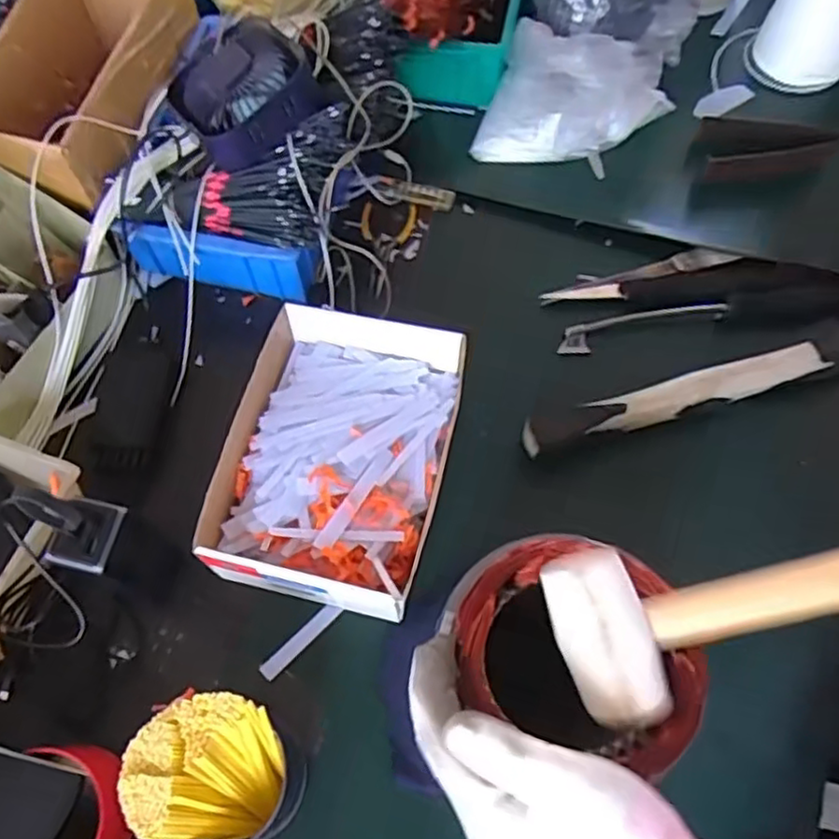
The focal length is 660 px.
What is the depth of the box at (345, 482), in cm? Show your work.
Edge pixels: (367, 317), (295, 597)
True span ≈ 25.2 cm
Span in pixels = √((367 - 295)² + (597 - 317)²) = 289 px
Depth = focal length × true span / span in pixels = 660 × 25.2 / 289 = 57.6 cm
